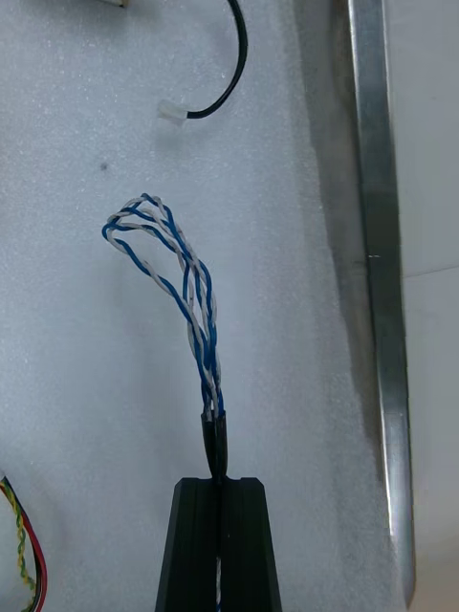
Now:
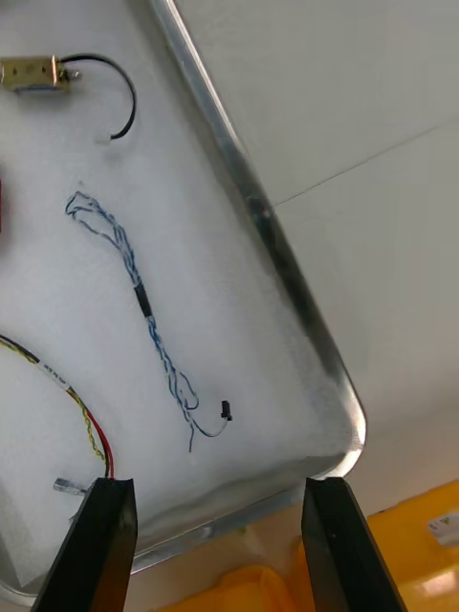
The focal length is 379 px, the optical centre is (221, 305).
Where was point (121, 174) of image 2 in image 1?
[178, 176]
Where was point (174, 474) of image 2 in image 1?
out of view
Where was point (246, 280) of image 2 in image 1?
[314, 380]
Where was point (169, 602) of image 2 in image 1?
out of view
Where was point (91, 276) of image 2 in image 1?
[83, 324]
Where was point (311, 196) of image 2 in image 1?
[433, 286]
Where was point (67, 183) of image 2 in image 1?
[81, 162]
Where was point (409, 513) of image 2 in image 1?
out of view
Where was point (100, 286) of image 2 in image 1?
[95, 342]
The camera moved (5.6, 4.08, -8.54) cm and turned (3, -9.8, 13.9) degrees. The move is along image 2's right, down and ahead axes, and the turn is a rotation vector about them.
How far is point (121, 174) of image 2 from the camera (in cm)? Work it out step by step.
Match in image 1: (178, 176)
Lens distortion: small
Without the rotation = (178, 176) rotated by (-3, 9.8, -13.9) degrees = (216, 205)
Parallax in x = 216 - 121 = 95 px
Pixels from centre = 216 - 221 = -5 px
Depth = (focal length · move right - pixels from centre · move ahead) / parallax = (379 · 5.6 - (-5) · (-8.54)) / 95 = (2122.4 - 42.7) / 95 = 2079.7 / 95 = 21.9 cm
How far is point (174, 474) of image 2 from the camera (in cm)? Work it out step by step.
Match in image 1: out of view, so can't triangulate
Estimated depth ≈ 24.9 cm
